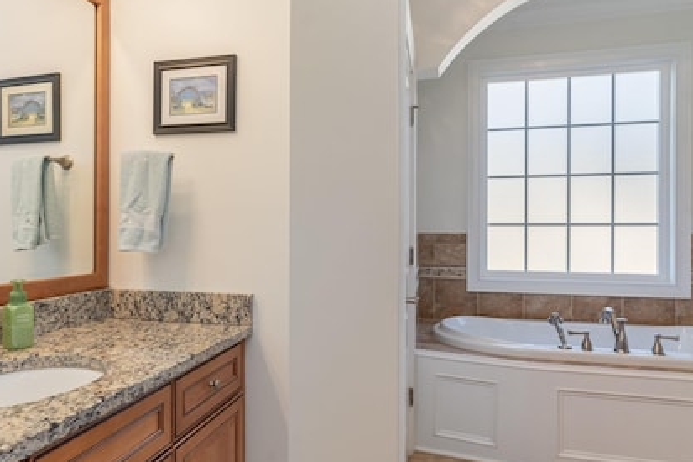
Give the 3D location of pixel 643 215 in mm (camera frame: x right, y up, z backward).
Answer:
(2002, 102, -3648)

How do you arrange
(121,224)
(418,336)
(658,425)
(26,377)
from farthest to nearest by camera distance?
(418,336)
(658,425)
(121,224)
(26,377)

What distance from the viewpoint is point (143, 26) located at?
5.50 feet

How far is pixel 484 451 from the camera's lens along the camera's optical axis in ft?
8.92

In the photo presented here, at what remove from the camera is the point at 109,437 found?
2.92ft

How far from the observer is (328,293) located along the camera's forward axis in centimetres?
167

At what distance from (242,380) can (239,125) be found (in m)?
0.86

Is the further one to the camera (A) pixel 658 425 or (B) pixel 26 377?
(A) pixel 658 425

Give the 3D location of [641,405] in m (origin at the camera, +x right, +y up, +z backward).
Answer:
(1.41, -0.85, -2.57)

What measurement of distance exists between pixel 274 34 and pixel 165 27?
422 mm

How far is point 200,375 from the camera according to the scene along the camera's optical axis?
1267 mm

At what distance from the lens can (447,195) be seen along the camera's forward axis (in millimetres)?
3723

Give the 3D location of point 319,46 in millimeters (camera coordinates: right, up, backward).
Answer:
(-102, 631, -1653)

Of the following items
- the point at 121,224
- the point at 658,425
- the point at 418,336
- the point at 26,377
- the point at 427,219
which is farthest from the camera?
the point at 427,219

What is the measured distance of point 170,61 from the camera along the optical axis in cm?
165

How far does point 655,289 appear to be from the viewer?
3527mm

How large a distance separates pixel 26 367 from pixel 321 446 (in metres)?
0.99

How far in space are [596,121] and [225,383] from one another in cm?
334

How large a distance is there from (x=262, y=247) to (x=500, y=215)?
2594mm

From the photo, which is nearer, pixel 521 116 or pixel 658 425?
pixel 658 425

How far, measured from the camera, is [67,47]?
1.55 m

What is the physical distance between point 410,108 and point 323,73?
2.90 ft

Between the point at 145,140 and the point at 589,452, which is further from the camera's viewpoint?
the point at 589,452
